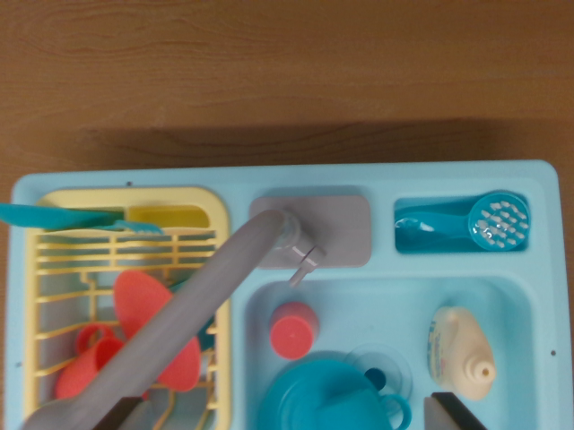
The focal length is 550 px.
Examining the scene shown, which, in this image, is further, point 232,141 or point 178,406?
point 232,141

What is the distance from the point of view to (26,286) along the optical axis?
382 millimetres

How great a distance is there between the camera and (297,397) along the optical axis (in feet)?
1.396

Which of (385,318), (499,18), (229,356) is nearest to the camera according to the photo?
(229,356)

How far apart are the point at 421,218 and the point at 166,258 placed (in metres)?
0.196

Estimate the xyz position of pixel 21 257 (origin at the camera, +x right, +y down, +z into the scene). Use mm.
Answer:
(-189, 25, 389)

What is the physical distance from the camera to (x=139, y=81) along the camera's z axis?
0.498 m

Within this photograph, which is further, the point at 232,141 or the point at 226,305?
the point at 232,141

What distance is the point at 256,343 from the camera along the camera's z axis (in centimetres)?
42.3

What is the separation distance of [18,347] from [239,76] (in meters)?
0.282

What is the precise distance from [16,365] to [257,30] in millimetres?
334

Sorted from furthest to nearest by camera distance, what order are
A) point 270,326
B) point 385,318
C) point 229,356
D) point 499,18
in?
point 499,18
point 385,318
point 270,326
point 229,356

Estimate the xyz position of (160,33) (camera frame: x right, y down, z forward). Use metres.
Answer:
(-0.118, -0.171, 0.501)

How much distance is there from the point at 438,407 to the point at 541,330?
0.279 metres

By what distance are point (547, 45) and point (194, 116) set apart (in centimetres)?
31.7

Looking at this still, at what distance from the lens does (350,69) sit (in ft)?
1.600

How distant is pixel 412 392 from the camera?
436 millimetres

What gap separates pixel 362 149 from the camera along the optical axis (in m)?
0.482

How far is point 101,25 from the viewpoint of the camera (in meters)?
0.505

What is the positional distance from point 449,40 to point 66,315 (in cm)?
39.0

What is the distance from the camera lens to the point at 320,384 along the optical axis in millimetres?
425

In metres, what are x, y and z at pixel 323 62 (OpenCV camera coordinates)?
(0.029, -0.142, 0.489)
